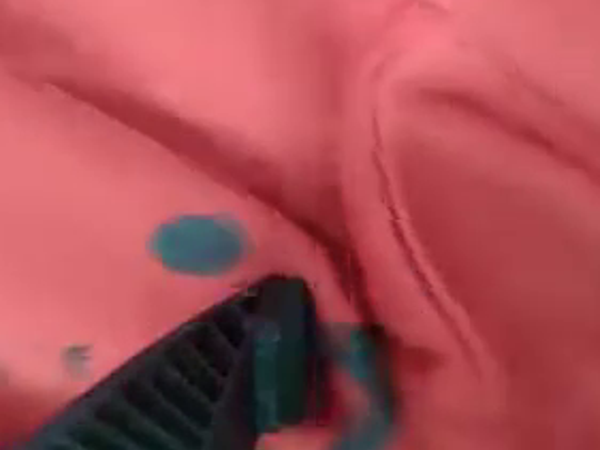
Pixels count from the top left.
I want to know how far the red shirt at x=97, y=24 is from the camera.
Around 13.1 cm.
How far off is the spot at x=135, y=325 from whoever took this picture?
13.5 cm from the camera.
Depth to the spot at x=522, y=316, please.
The camera is 13.0 cm from the spot at x=522, y=316.
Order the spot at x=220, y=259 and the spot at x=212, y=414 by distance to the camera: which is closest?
Should be the spot at x=212, y=414.
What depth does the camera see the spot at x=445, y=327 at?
The depth is 13.1 cm.
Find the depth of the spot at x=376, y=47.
Looks like 12.6 cm.
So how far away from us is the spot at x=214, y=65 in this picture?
Maybe 13.0 cm.
